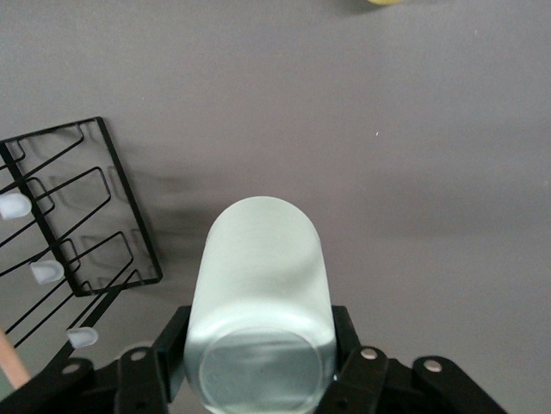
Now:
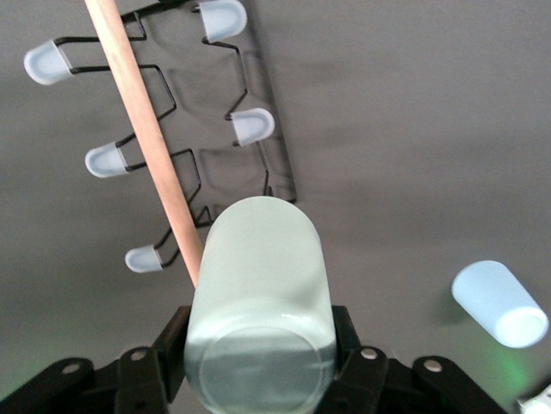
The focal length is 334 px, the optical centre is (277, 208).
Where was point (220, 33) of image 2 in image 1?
[13, 213]
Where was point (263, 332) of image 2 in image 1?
moved
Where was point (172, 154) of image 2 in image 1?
[57, 239]
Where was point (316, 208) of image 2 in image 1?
[180, 285]
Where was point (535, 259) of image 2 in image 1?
[375, 335]
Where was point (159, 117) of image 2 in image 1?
[43, 212]
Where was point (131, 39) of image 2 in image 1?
[16, 154]
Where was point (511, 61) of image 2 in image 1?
[328, 183]
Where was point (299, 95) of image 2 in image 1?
[156, 200]
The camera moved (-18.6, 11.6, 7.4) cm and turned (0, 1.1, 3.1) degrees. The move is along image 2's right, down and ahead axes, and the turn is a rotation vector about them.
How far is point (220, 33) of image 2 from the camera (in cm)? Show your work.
Same point in image 1: (13, 213)
Lens distortion: small
Without the rotation = (13, 213) rotated by (0, -1.1, -3.1) degrees = (3, 228)
Parallax in x = 3 − 220 = -217 px
Pixels from centre = 3 − 277 = -274 px
Depth = (focal length × move right − pixels from centre × move ahead) ÷ parallax = (334 × (-18.6) − (-274) × 7.4) ÷ (-217) = (-6212.4 − (-2027.6)) ÷ (-217) = -4184.8 ÷ (-217) = 19.3 cm
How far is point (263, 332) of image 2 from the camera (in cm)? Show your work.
Same point in image 1: it moved, so can't triangulate
Depth by eye ≈ 11.1 cm
